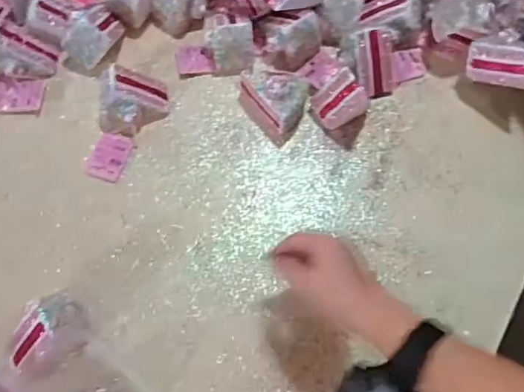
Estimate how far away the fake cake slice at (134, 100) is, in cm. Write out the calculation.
Edge pixels: (129, 69), (129, 136)
Actual size ≈ 8.6 cm
Size in the image = 136 - 69 = 67 px
Focal length ≈ 520 px
Distance from the camera = focal length · actual size / size in the image = 520 · 8.6 / 67 = 66.7 cm
